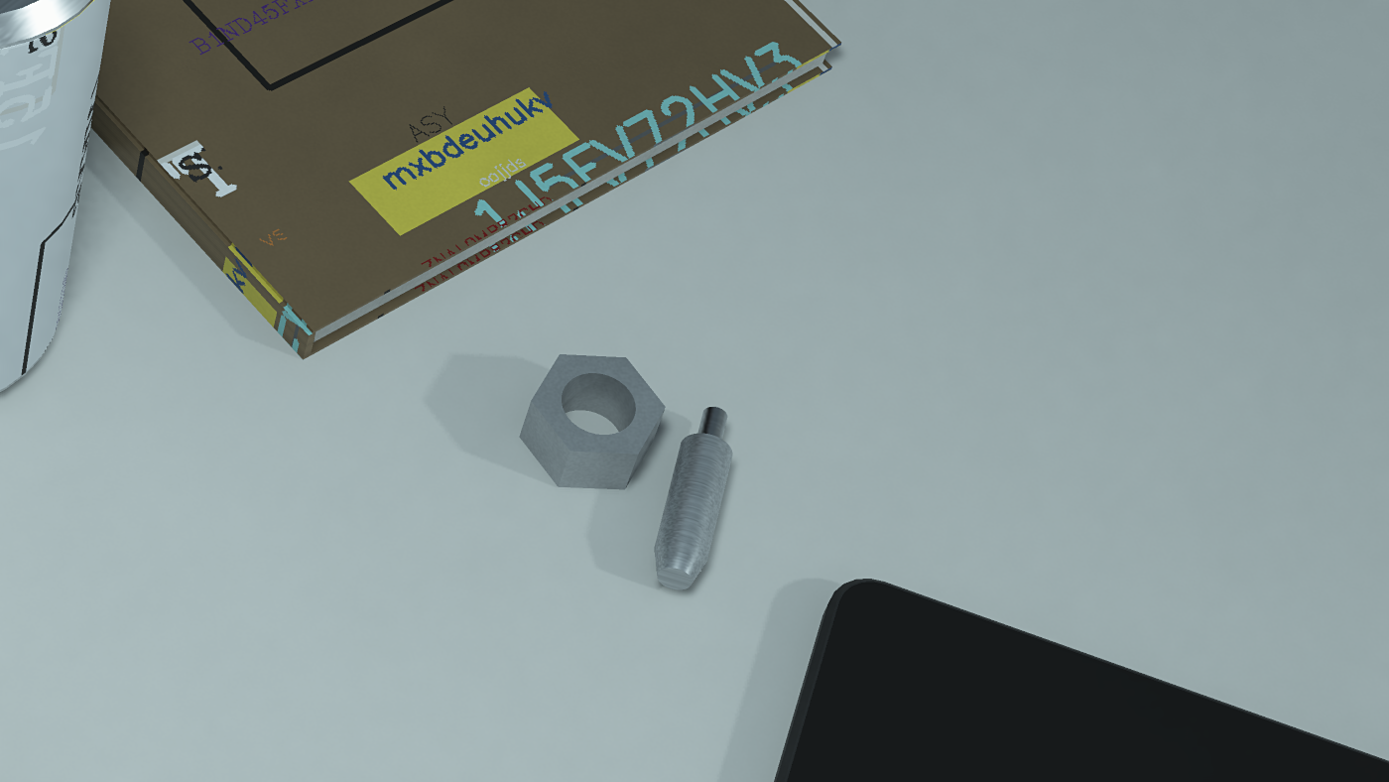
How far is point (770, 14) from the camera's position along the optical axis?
895 mm

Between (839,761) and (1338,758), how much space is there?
111mm

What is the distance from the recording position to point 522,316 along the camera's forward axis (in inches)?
32.91

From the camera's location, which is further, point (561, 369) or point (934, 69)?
point (934, 69)

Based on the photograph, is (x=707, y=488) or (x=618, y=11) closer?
(x=707, y=488)

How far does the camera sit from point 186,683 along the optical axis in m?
0.760

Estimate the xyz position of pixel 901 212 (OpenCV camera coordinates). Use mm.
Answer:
(48, -41, 880)

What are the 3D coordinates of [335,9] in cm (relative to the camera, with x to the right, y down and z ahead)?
(-8.2, -8.7, 86.4)

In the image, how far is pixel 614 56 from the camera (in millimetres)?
876

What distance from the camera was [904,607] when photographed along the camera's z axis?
802mm

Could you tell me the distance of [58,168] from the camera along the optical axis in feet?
2.424

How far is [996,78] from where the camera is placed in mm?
913

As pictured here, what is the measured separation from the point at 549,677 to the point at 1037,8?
243mm

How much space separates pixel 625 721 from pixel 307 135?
157 mm

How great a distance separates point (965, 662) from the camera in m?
0.797

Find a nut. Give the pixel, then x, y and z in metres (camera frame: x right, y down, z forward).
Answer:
(603, 397), at (-0.020, 0.001, 0.820)

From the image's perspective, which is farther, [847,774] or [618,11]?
[618,11]

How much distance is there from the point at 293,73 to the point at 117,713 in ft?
0.554
